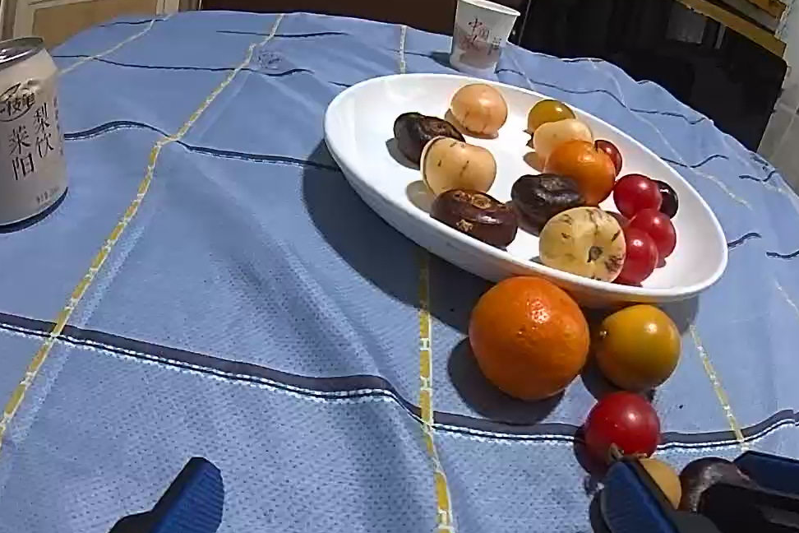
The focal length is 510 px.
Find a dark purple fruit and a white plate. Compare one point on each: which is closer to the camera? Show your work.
Dark purple fruit: at (477, 214), depth ≈ 22.6 cm
White plate: at (358, 121), depth ≈ 29.1 cm
Depths: 22.6 < 29.1
Closer to the camera: dark purple fruit
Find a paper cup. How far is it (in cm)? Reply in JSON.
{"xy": [482, 28], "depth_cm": 47.3}
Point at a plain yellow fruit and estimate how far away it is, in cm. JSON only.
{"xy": [636, 347], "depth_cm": 19.2}
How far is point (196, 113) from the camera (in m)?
0.316
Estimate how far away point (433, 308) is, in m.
0.222
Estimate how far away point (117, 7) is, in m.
0.951
